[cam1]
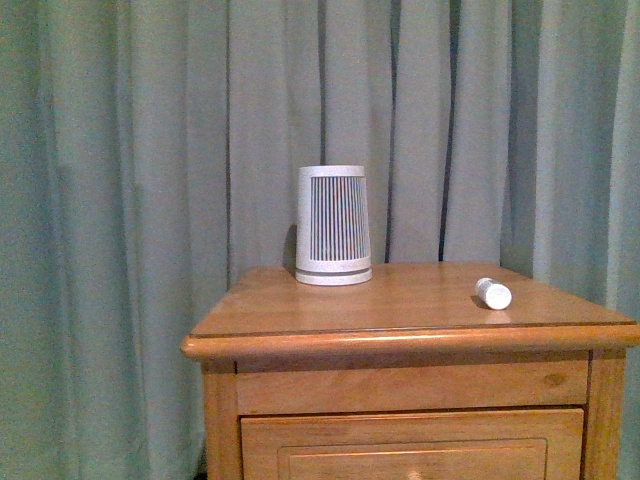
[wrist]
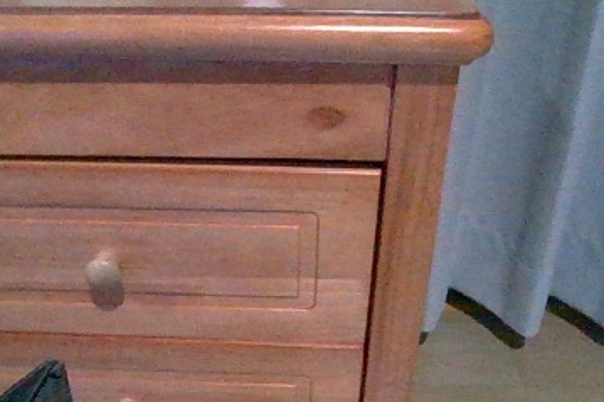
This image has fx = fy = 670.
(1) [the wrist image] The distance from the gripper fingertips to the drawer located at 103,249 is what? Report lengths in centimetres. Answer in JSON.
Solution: {"result_cm": 39}
